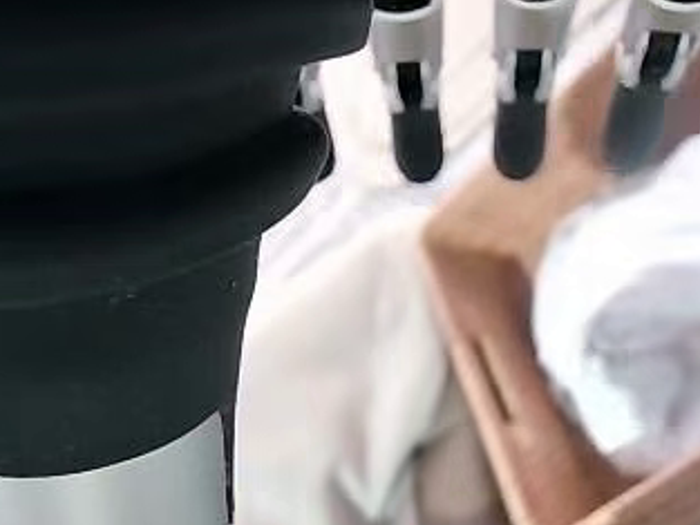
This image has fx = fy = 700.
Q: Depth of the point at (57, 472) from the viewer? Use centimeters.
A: About 6.7 cm.
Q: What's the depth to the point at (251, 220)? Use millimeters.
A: About 64 mm.
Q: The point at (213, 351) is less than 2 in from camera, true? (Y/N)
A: N.
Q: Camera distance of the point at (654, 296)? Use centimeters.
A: About 36.6 cm.
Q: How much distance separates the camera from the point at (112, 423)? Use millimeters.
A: About 66 mm.
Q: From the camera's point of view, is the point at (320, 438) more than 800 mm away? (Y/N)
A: N.
